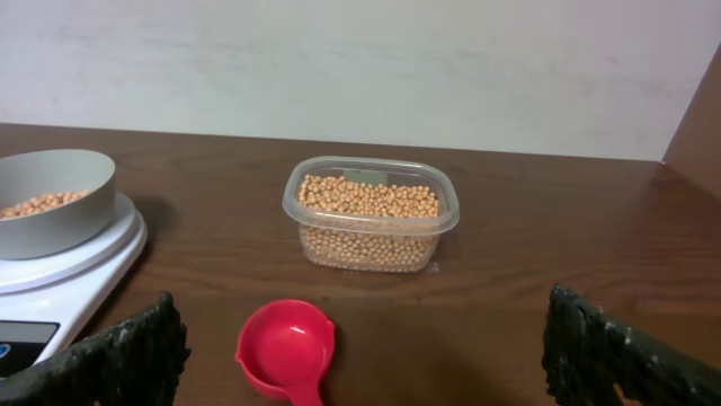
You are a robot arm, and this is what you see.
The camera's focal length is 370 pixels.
(1) Looking down the gripper's axis, how far ahead of the tips is the scale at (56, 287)?
Solution: Approximately 15.5 cm.
(2) You're trying to reach the scoop. Move left or right?
Solution: Should be left.
(3) The bowl at (56, 170): nearer than 72 cm to the end effector's fingertips?
Solution: Yes
(4) Would the scoop remain out ahead of the end effector after it moves 22 cm forward?
Solution: No
(5) Could you work out how far sideways the hand must move to line up with the scale?
Solution: Maybe 23.5 cm left.
